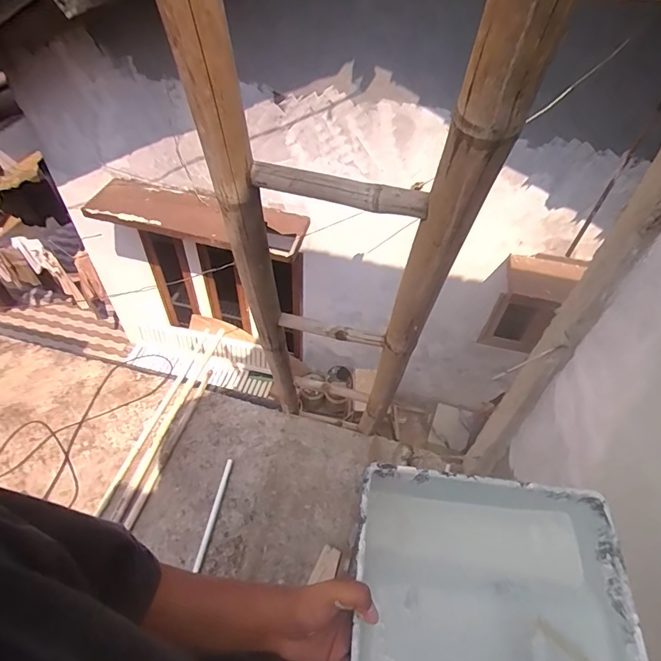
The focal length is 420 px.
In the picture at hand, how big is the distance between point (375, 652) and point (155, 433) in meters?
1.478

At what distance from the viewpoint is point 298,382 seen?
4.818 ft

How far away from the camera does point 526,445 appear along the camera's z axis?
1093mm

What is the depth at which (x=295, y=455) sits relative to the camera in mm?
1666

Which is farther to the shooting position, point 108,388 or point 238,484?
point 108,388

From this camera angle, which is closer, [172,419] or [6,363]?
[172,419]

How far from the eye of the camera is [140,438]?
169.0 cm

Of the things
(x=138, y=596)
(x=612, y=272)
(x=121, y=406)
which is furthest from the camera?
(x=121, y=406)

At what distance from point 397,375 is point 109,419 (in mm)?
1300

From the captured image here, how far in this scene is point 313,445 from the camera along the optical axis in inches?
66.76

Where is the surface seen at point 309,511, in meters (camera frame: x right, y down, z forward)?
(-0.077, 0.648, 1.514)

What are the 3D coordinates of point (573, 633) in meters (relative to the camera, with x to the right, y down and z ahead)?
(0.258, 0.321, 0.447)

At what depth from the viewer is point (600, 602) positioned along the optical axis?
456 millimetres

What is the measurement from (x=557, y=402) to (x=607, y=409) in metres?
0.184

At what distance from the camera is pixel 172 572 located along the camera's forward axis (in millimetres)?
425

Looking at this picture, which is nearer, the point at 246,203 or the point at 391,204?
the point at 391,204

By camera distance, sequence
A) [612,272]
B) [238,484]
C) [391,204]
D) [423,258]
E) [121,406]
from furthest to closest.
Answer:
[121,406]
[238,484]
[612,272]
[423,258]
[391,204]

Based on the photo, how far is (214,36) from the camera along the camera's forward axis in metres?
0.435

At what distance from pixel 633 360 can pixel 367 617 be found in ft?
2.084

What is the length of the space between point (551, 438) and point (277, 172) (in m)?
0.824

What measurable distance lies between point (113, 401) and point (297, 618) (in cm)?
167.7

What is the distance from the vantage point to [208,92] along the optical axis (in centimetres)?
47.8

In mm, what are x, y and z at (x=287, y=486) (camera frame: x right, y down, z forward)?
(-158, 575, 1558)
